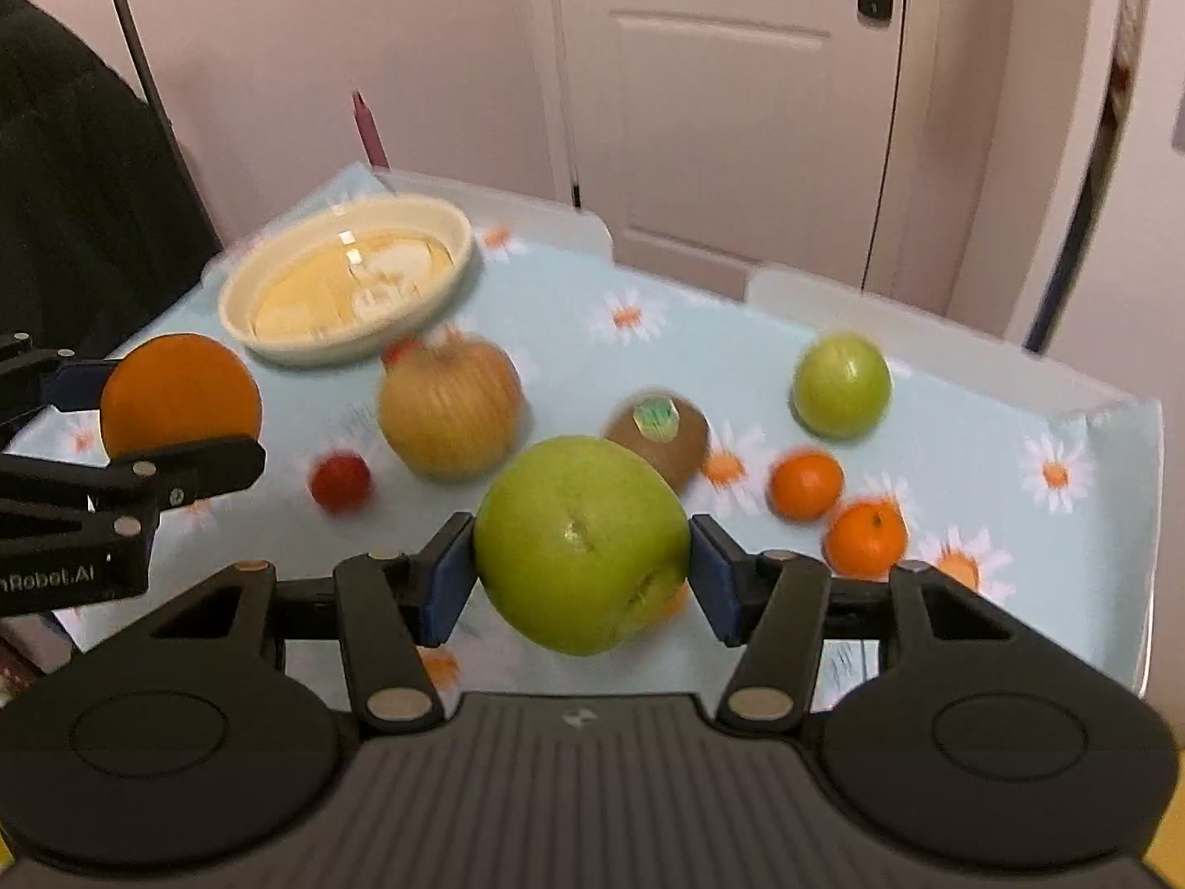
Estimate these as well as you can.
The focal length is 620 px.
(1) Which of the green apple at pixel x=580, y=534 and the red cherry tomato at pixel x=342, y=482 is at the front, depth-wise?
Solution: the green apple
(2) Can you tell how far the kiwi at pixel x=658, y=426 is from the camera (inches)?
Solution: 11.0 in
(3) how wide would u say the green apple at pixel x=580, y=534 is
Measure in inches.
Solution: 1.8 in
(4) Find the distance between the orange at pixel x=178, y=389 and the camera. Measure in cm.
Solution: 16.3 cm
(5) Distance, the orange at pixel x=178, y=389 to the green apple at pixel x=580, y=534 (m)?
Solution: 0.137 m
